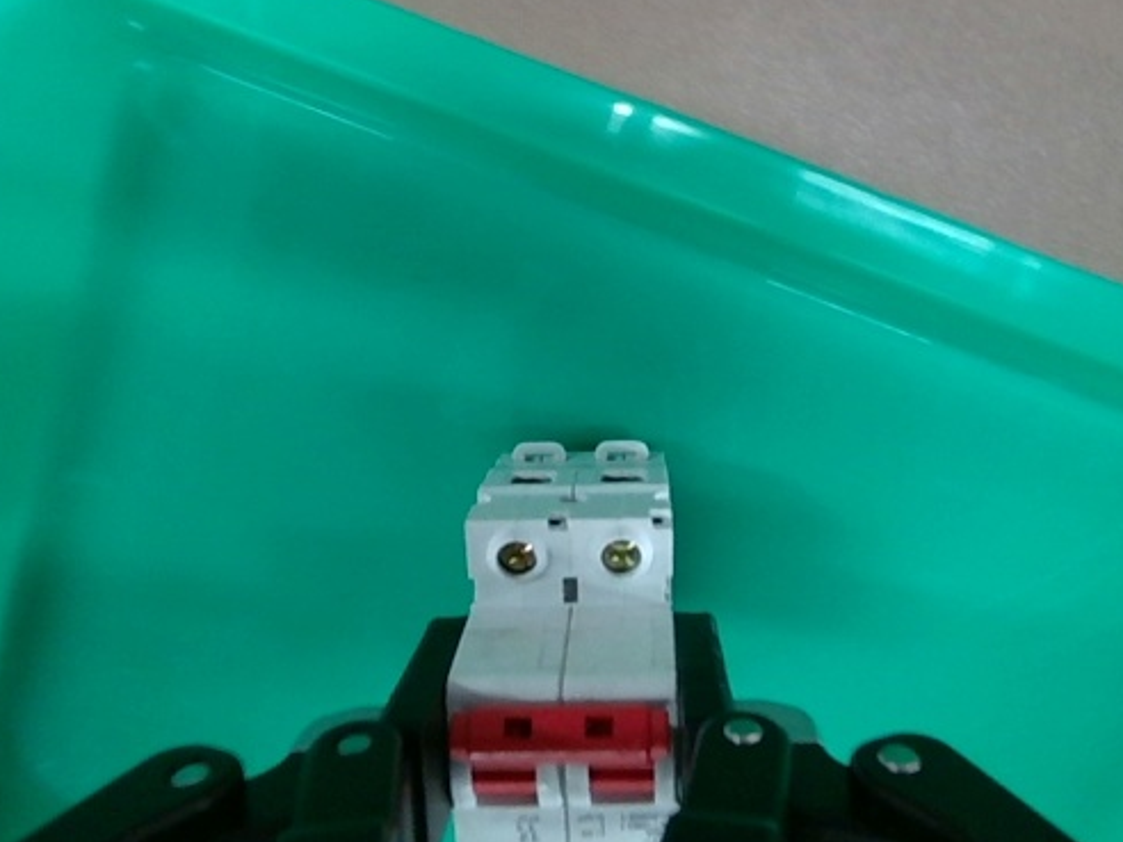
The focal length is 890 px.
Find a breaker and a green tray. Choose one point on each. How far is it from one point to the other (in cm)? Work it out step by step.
Breaker: at (564, 681), depth ~ 13.3 cm
Green tray: at (261, 247), depth ~ 19.1 cm
Offset across the image ~ 10.0 cm
Depth offset = 19.1 - 13.3 = 5.8 cm
Distance = sqrt(offset across the image**2 + depth offset**2) = sqrt(10.0**2 + 5.8**2) = 11.6 cm
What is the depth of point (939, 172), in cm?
18.2
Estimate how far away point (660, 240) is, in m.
0.187
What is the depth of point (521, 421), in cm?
19.7
